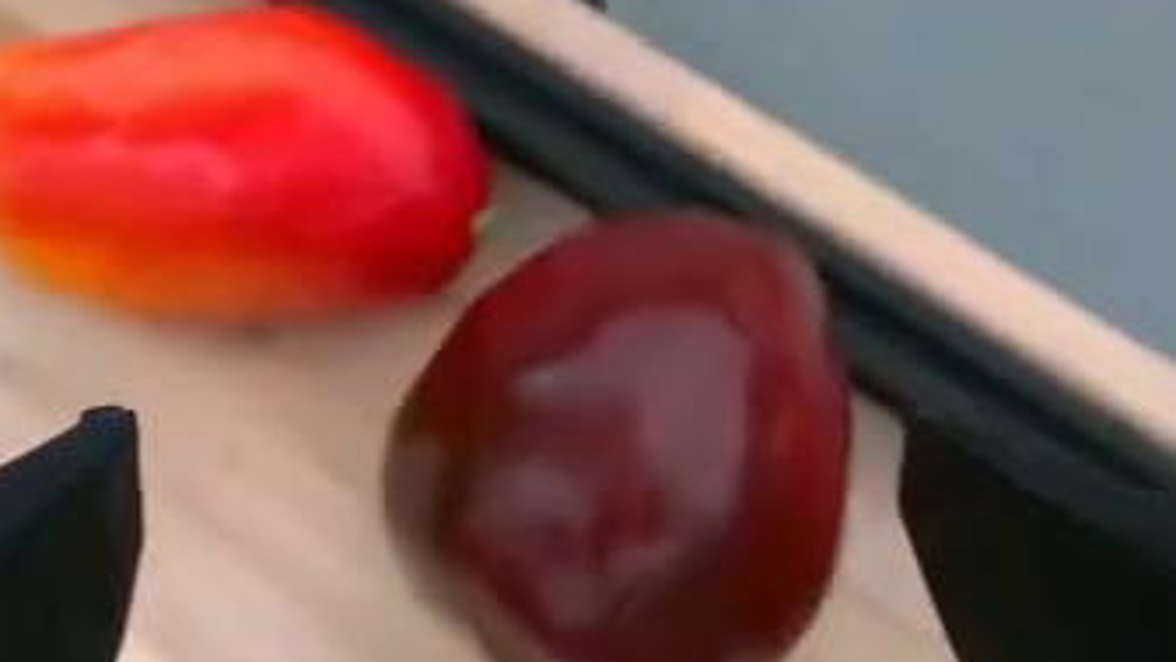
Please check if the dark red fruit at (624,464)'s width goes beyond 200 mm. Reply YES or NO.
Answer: NO
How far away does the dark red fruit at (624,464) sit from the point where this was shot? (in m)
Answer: about 0.176 m
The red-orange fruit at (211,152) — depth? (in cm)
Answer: about 21.7 cm
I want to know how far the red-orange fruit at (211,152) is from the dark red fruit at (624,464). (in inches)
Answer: about 3.9 in
